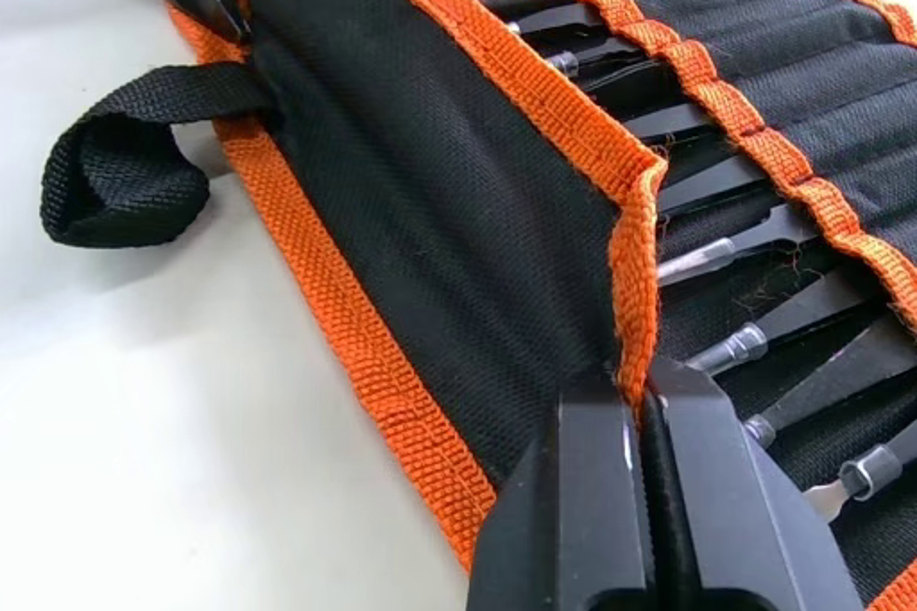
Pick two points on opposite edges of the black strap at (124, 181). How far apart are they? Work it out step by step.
Actual span: about 4.1 cm
Opposite edges: (81, 247), (202, 67)
Span in the image = sqrt((202 - 81)^2 + (247 - 67)^2) = 217 px
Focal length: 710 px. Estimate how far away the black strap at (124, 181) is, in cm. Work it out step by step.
Distance from the camera = focal length * actual span / span in the image = 710 * 4.1 / 217 = 13.4 cm
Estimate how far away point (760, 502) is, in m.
0.065
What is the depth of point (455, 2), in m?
0.135
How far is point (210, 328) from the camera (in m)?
0.124
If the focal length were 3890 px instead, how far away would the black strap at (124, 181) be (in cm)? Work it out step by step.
Distance from the camera = focal length * actual span / span in the image = 3890 * 4.1 / 217 = 73.5 cm
